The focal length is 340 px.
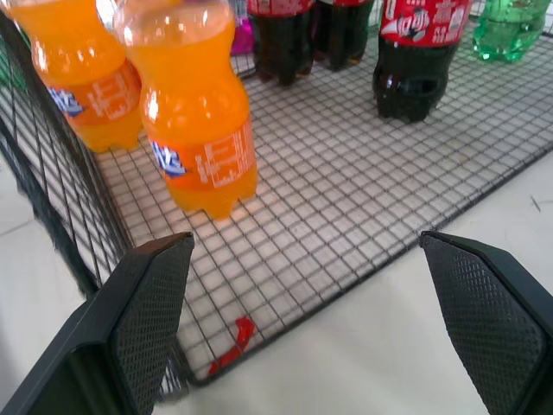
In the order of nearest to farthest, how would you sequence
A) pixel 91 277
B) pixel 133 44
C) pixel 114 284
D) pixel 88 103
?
pixel 114 284, pixel 91 277, pixel 133 44, pixel 88 103

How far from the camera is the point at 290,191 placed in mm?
253

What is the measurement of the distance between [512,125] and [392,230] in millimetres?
164

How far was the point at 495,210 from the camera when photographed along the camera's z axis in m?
0.224

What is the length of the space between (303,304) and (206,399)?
6.8cm

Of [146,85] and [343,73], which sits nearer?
[146,85]

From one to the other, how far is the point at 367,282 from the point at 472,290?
4.77 inches

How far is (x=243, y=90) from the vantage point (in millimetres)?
199

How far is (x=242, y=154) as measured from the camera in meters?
0.209

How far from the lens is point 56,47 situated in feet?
0.738

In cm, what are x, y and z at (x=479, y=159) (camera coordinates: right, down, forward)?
(15.7, -3.8, 26.0)

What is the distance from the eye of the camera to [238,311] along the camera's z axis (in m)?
0.192

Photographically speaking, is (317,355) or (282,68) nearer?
(317,355)

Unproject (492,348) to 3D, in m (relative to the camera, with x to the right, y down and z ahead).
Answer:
(0.046, 0.030, 0.071)

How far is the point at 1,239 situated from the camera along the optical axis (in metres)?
0.240

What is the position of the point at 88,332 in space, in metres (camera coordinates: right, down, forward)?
(-0.033, 0.022, 0.059)

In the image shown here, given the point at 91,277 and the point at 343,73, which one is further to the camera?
the point at 343,73

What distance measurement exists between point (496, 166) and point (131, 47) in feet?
0.838

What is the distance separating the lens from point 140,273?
0.072 meters

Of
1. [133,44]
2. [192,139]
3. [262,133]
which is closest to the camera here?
[133,44]

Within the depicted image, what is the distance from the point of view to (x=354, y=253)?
212 millimetres

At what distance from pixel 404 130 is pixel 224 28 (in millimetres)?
186

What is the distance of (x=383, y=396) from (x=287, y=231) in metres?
0.111
